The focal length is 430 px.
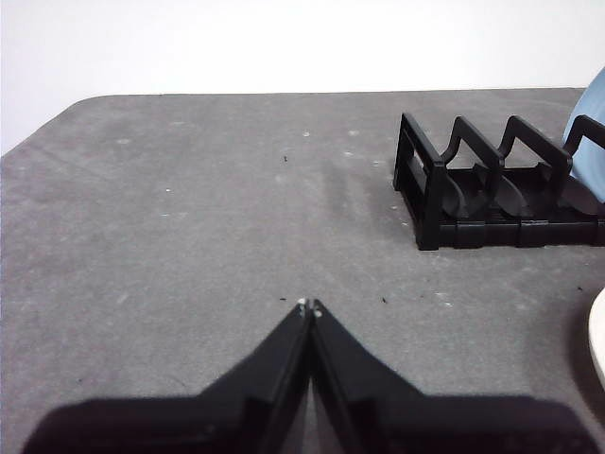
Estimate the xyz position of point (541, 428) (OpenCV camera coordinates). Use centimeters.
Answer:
(2.7, 2.4, 5.1)

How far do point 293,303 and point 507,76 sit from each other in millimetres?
657

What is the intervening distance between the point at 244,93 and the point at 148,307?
53.0 centimetres

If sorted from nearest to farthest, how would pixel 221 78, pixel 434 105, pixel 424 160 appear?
pixel 424 160 → pixel 434 105 → pixel 221 78

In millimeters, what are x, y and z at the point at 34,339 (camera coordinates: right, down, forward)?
(-176, 71, 276)

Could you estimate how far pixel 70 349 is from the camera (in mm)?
269

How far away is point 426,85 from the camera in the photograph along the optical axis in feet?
2.485

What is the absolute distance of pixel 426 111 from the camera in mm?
657

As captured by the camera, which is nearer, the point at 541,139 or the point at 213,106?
the point at 541,139

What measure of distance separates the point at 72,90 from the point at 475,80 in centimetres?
69.0

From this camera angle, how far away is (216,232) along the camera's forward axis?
379 millimetres

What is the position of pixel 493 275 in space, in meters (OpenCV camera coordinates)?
(0.141, 0.037, 0.331)

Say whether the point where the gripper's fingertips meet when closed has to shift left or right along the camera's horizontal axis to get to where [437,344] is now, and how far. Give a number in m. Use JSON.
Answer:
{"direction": "right", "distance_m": 0.081}

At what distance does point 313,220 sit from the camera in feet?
1.301

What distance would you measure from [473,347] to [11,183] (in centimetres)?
47.4

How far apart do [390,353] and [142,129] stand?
48.1 centimetres

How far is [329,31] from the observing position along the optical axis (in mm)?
704

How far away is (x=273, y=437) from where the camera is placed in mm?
74

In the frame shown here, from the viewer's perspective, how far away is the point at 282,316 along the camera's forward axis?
0.294m

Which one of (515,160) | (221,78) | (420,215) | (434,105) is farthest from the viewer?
(221,78)

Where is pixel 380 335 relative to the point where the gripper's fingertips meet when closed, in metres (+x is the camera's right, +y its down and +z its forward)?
(0.046, 0.043, 0.148)

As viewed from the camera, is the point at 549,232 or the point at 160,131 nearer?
the point at 549,232

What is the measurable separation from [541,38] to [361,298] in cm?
65.9

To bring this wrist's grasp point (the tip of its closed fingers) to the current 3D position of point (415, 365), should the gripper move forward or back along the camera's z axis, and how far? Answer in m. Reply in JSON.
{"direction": "forward", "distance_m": 0.128}

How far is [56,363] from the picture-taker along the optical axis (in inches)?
10.22

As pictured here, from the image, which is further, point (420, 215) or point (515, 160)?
point (515, 160)

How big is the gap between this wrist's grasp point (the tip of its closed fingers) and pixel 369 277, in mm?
202
